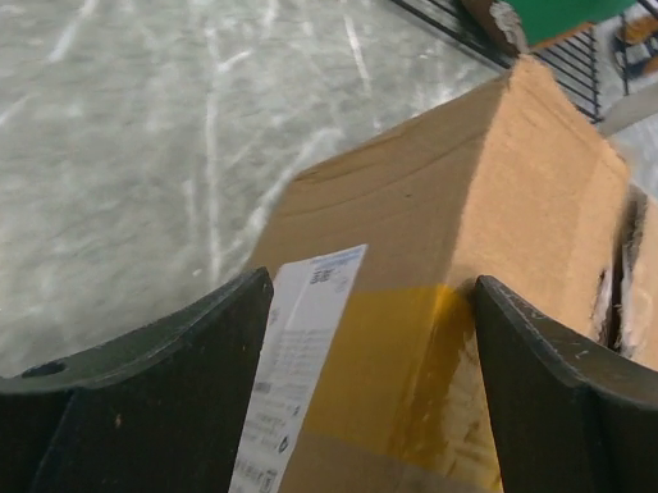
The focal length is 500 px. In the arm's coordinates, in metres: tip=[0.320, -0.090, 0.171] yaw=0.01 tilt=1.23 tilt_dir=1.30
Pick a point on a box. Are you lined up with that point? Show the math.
Box: pixel (498, 183)
Where the gripper would land if lowered straight down: (197, 311)
Offset right in the image ≈ 0.035 m
Offset up in the image ≈ 0.034 m
Image right, in the arm's axes = (cos(yaw), sin(yaw)) = (cos(0.01), sin(0.01)) = (1.000, 0.010)
Image up, in the arm's axes = (-sin(yaw), cos(yaw)) = (-0.010, 1.000)
Move = offset right × image right + offset up × image up = 0.035 × (1.000, 0.010) + 0.034 × (-0.010, 1.000) = (0.035, 0.034) m
Target = tip + move = (0.320, -0.090) + (0.035, 0.034) = (0.355, -0.056) m
Length of the move = √(0.035² + 0.034²) = 0.049 m
Lined up (within 0.02 m)? 0.049 ≥ 0.02, so no
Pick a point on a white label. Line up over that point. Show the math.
White label: pixel (312, 288)
Where the gripper would land if lowered straight down: (197, 311)
Offset right in the image ≈ 0.011 m
Offset up in the image ≈ 0.004 m
Image right, in the arm's axes = (cos(yaw), sin(yaw)) = (cos(0.01), sin(0.01)) = (1.000, 0.010)
Image up, in the arm's axes = (-sin(yaw), cos(yaw)) = (-0.010, 1.000)
Move = offset right × image right + offset up × image up = 0.011 × (1.000, 0.010) + 0.004 × (-0.010, 1.000) = (0.011, 0.004) m
Target = tip + move = (0.320, -0.090) + (0.011, 0.004) = (0.331, -0.086) m
Length of the move = √(0.011² + 0.004²) = 0.012 m
Already lined up (within 0.02 m)? 0.012 < 0.02, so yes
